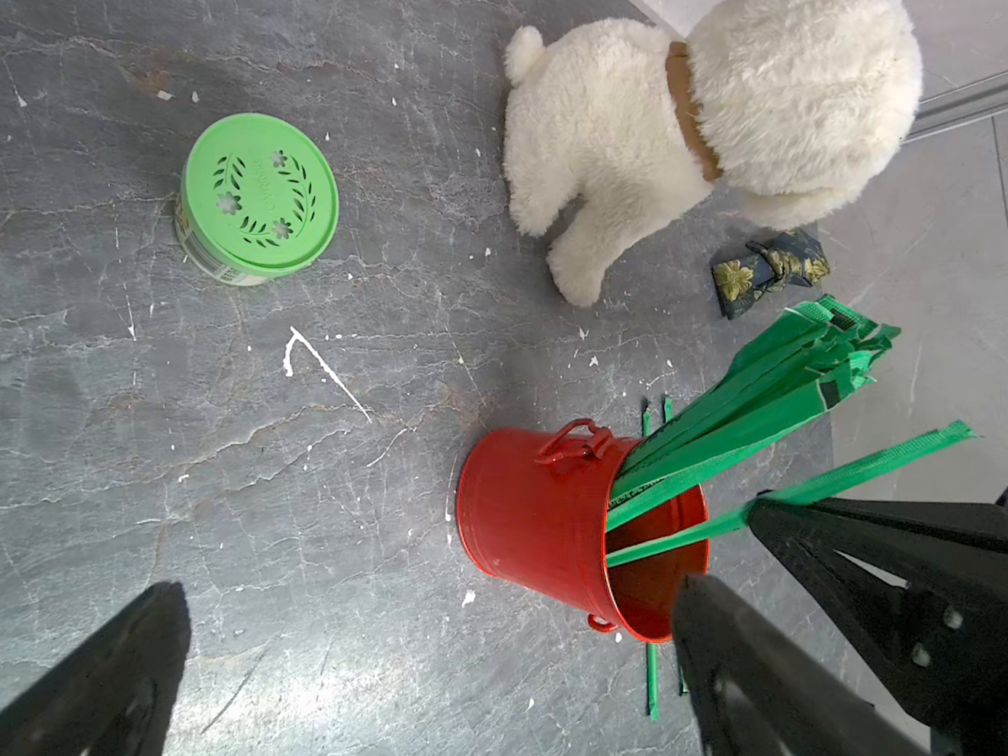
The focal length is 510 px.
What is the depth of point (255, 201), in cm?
22.3
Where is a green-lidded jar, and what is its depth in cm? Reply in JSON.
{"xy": [259, 190], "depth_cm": 22.5}
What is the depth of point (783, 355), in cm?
19.0
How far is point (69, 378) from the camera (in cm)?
22.0
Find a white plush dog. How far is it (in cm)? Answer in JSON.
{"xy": [782, 104], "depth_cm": 27.2}
